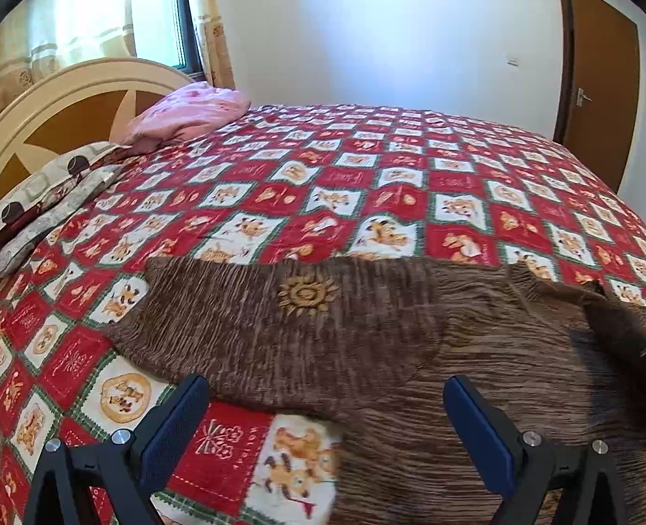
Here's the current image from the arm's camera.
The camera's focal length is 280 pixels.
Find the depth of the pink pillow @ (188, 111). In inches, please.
38.8 inches

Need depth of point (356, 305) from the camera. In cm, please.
24.7 centimetres

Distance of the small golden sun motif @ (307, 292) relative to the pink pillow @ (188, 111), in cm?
113.6 centimetres

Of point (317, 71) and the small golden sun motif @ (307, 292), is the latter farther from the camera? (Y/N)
N

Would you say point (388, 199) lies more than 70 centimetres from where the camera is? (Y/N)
N

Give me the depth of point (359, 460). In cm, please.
13.6 centimetres

